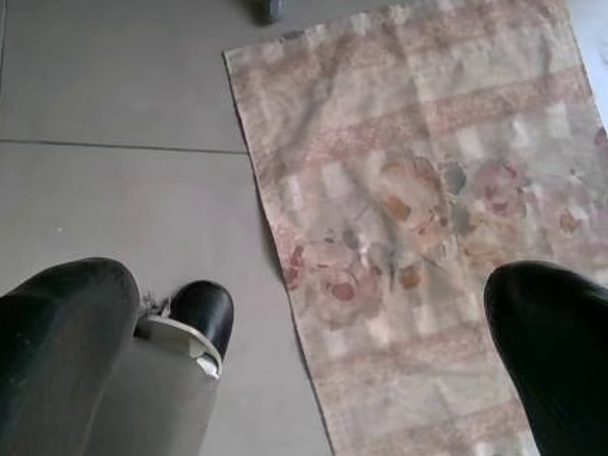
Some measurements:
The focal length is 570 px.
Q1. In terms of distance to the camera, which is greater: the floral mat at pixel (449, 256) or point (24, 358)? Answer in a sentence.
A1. Of the floral mat at pixel (449, 256) and point (24, 358), the one sitting further away is the floral mat at pixel (449, 256).

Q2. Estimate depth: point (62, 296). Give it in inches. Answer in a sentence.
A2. Point (62, 296) has a depth from the camera of 3.0 inches.

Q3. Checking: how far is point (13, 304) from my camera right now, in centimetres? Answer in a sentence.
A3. Looking through the camera, point (13, 304) is about 7.1 centimetres away.

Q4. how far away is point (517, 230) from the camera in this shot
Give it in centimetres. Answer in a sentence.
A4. The estimated depth of point (517, 230) from the camera is 65.0 centimetres.

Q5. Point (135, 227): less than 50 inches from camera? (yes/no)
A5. yes

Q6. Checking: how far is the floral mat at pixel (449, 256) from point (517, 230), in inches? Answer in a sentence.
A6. The Euclidean distance from the floral mat at pixel (449, 256) to point (517, 230) measures 3.2 inches.

